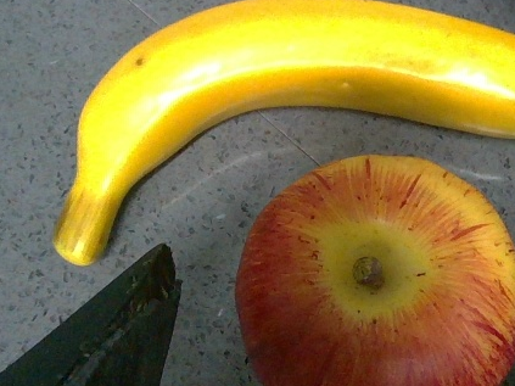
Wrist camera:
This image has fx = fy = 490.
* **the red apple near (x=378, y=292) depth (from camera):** 10.4 centimetres
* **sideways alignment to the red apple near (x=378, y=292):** Right by 0.3 centimetres
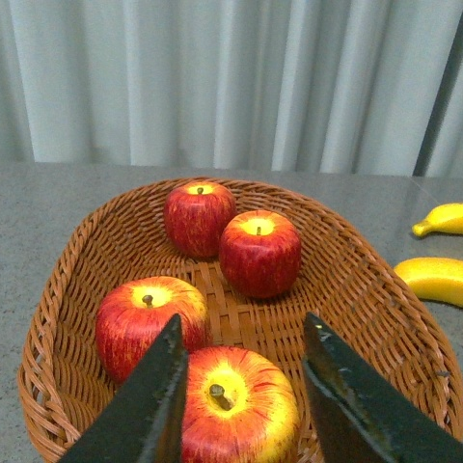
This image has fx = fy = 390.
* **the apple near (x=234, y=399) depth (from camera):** 17.4 centimetres
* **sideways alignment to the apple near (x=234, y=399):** Right by 0.7 centimetres
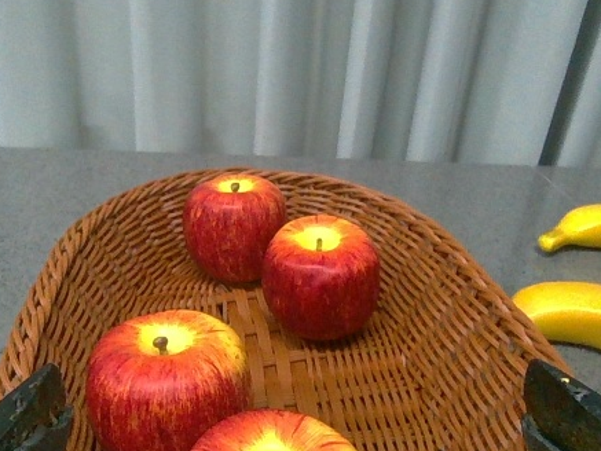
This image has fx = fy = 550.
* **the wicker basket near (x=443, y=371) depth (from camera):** 28.8 centimetres
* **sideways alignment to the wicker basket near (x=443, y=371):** Right by 10.2 centimetres
